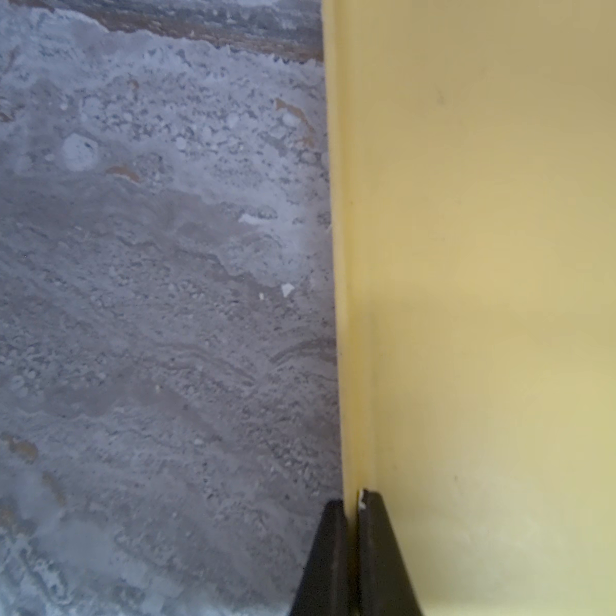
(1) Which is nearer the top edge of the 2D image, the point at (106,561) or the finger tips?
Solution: The finger tips are closer to the top edge than the point at (106,561).
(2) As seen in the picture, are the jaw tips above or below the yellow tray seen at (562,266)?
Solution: In the picture, the jaw tips are below the yellow tray seen at (562,266).
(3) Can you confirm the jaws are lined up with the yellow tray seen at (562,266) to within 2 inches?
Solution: no
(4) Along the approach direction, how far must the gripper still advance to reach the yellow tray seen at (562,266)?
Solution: In the gripper's forward direction, the gap from the tips to the yellow tray seen at (562,266) measures 0.026 meters.
